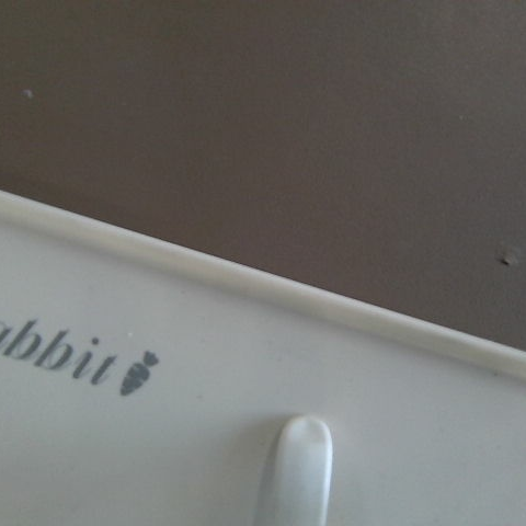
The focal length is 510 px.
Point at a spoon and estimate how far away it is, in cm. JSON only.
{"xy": [304, 469], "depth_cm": 16.4}
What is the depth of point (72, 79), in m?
0.175
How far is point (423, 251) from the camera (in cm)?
16.9
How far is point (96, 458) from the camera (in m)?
0.171
